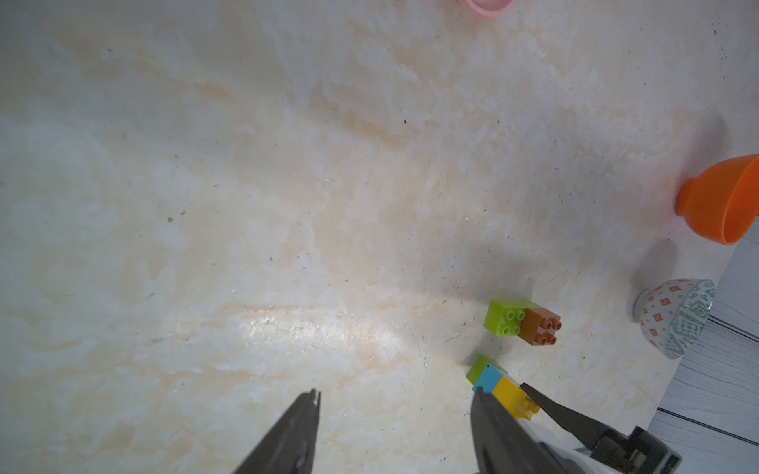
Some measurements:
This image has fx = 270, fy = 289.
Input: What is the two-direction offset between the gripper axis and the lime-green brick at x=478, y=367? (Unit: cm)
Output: 10.1 right, then 15.4 down
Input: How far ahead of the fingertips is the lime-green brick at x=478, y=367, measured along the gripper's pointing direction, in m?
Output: 0.144
